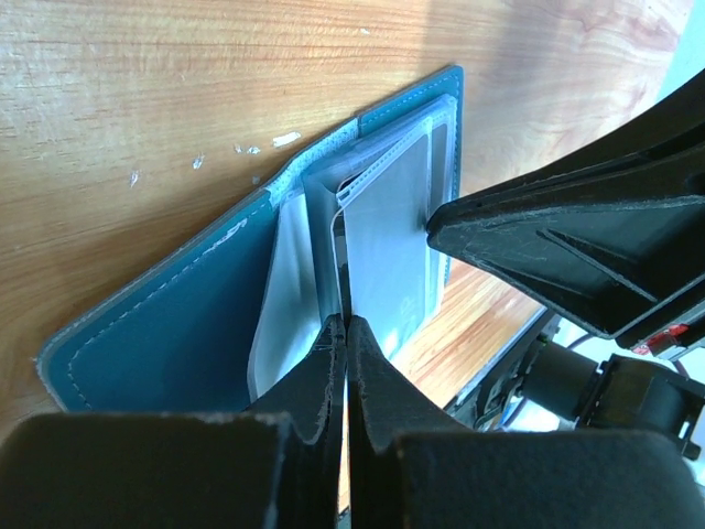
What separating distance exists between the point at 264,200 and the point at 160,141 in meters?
0.031

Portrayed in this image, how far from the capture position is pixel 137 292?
10.1cm

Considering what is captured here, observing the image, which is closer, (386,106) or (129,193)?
(129,193)

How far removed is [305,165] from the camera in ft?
0.423

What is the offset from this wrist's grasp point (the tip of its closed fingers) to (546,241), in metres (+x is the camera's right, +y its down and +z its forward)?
(0.068, -0.027, 0.013)

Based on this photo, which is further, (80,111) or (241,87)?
(241,87)

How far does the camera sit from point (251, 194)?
119mm

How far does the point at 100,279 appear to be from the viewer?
0.096m

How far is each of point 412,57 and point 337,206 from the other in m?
0.060

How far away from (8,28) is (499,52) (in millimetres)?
176

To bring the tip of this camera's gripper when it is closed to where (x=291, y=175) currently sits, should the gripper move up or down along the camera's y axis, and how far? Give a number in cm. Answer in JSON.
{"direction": "up", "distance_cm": 4.2}

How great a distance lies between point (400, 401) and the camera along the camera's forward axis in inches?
3.22

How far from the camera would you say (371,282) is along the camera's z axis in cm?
15.9

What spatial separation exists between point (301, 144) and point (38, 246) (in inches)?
2.62

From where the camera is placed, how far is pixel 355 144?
14.0 centimetres

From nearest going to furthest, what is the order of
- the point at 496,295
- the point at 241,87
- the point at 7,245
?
the point at 7,245
the point at 241,87
the point at 496,295

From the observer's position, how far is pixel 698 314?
0.163 meters

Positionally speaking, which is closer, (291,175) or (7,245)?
(7,245)

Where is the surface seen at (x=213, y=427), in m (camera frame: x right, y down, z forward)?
(-0.010, 0.011, 0.033)

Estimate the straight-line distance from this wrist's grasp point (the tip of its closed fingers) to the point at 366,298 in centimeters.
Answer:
1.4

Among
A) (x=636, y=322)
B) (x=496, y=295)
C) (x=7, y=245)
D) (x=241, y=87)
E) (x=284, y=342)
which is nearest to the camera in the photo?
(x=7, y=245)

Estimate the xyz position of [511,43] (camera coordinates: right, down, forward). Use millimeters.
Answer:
(67, -93, 201)

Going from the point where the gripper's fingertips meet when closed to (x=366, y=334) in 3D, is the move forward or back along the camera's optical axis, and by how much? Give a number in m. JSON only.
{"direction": "back", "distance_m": 0.024}

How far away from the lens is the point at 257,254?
0.410ft

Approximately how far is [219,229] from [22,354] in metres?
0.047

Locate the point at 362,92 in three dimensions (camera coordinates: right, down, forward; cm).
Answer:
(0.3, -5.0, 13.8)

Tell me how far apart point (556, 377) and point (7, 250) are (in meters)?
0.448
